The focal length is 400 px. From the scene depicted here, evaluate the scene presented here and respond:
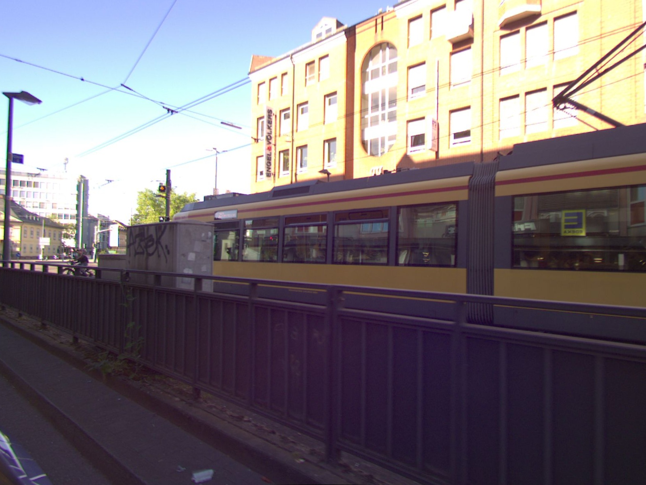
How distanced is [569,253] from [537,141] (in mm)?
2061

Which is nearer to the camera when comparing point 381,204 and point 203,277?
point 203,277

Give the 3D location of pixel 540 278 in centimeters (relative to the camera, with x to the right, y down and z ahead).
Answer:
(359, 58, 661)

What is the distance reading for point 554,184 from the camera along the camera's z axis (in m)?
6.56

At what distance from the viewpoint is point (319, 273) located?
988 centimetres

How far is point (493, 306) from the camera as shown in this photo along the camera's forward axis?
283 inches

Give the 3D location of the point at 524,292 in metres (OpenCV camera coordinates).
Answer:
(3.40, 0.81, 6.77)

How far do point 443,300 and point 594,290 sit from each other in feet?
8.09

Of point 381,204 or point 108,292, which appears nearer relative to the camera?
point 381,204

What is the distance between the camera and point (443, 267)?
7.75 m

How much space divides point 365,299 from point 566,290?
3.93 meters

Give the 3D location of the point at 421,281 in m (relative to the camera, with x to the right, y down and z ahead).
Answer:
(1.98, 0.76, 8.05)

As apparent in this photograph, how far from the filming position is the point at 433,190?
803 cm

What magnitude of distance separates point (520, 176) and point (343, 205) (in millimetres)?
3900

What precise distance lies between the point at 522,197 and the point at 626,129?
1756 mm

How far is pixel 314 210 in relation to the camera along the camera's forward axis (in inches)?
399

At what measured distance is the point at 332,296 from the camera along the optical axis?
31.5ft

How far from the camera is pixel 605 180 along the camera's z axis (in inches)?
242

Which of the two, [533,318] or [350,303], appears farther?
[350,303]

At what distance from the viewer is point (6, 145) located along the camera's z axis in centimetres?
866

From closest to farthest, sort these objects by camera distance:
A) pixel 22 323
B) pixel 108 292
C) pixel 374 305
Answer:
pixel 22 323, pixel 374 305, pixel 108 292

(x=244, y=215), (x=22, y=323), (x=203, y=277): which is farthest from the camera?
(x=244, y=215)

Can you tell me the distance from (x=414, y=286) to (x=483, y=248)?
5.05ft
